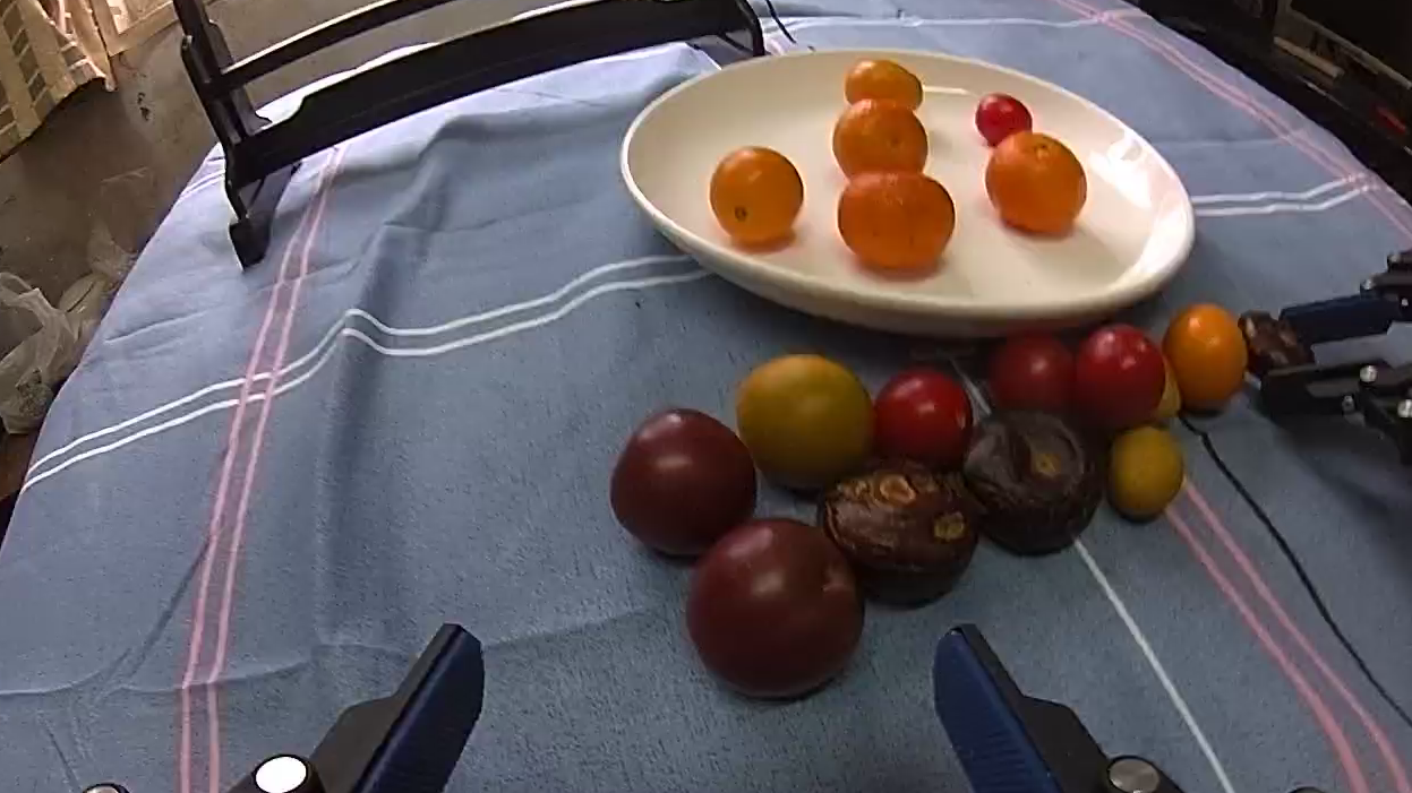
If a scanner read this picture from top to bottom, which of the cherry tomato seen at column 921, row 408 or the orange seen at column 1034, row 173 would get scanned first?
the orange
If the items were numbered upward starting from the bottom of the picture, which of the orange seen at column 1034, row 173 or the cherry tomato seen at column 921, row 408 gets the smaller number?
the cherry tomato
